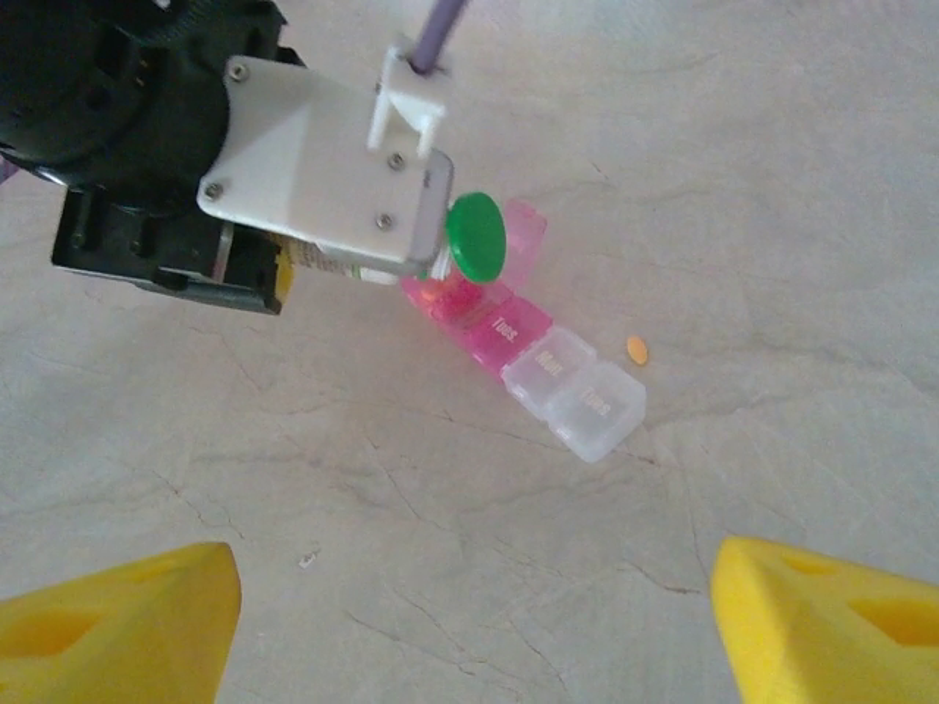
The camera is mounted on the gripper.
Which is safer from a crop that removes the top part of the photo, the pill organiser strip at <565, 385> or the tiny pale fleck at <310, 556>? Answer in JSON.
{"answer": "the tiny pale fleck"}
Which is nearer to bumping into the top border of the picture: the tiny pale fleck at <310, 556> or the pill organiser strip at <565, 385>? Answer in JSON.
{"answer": "the pill organiser strip"}
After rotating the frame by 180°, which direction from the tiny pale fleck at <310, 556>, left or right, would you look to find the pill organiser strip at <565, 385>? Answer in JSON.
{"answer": "left"}
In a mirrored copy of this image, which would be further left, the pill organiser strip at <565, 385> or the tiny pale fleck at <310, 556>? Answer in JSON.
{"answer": "the pill organiser strip"}
